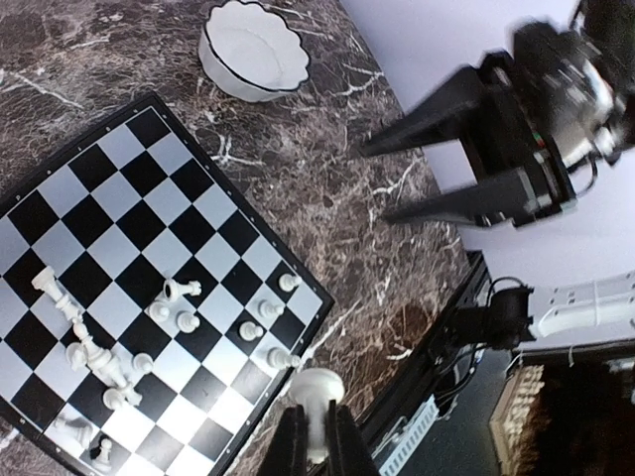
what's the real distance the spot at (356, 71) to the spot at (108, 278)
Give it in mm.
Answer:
Best guess: 486 mm.
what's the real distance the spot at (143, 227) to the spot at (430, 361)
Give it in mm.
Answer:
Best guess: 427 mm.
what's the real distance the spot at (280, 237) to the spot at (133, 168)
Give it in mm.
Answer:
Best guess: 164 mm.
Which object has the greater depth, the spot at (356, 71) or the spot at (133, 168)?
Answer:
Probably the spot at (356, 71).
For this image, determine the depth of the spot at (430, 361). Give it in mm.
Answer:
About 467 mm.
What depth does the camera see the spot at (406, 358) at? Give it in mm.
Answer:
Maybe 439 mm.
